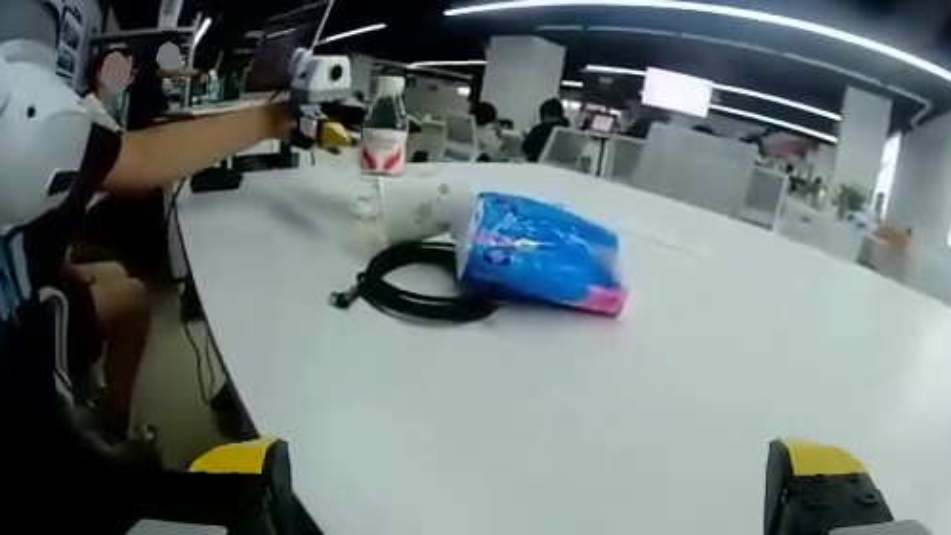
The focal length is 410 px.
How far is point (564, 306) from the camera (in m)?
0.340
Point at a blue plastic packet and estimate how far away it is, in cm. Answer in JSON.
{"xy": [528, 249], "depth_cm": 31.4}
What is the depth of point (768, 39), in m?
3.760
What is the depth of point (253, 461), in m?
0.080
